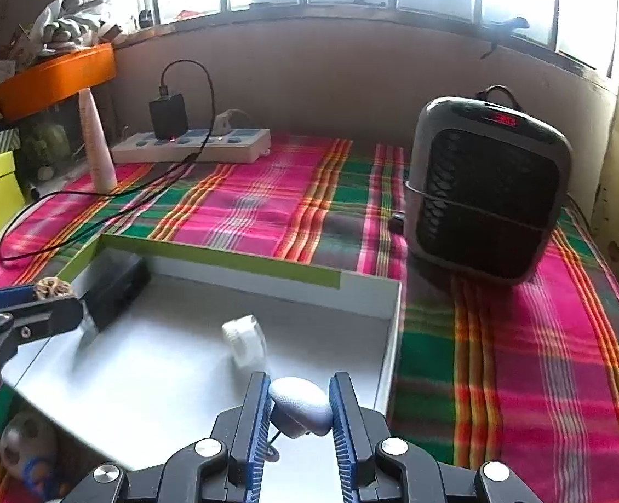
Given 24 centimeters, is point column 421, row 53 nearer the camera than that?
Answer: No
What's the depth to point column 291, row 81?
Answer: ~51.0 centimeters
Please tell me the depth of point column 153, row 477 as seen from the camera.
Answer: ~6.0 centimeters
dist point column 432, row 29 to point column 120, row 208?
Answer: ~51.0 centimeters
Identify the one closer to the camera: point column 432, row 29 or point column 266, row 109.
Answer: Point column 432, row 29
